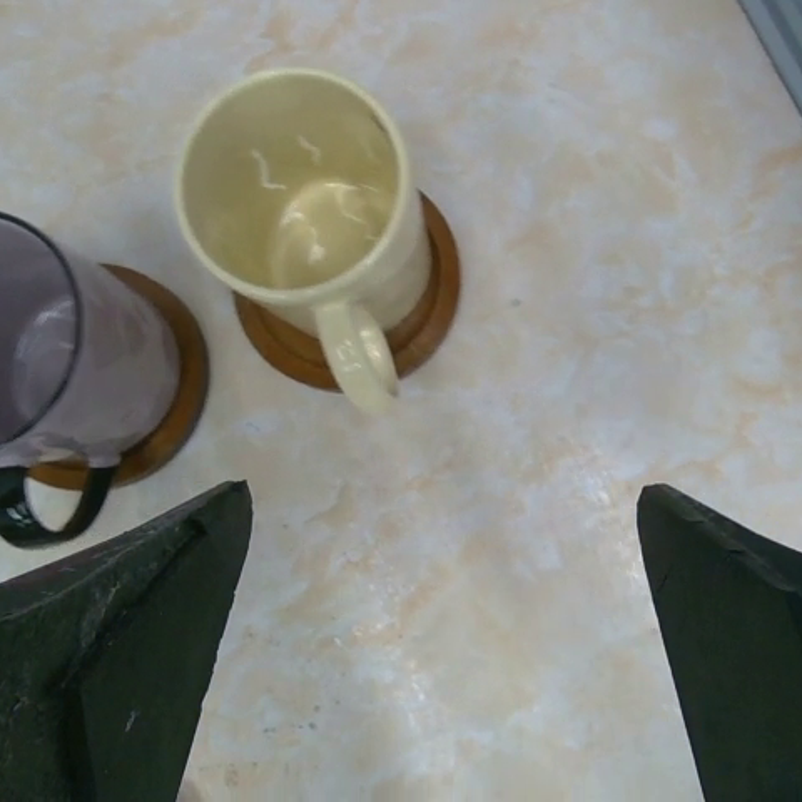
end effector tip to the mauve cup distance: 10.0 inches
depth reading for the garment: not in this picture
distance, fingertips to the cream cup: 7.8 inches
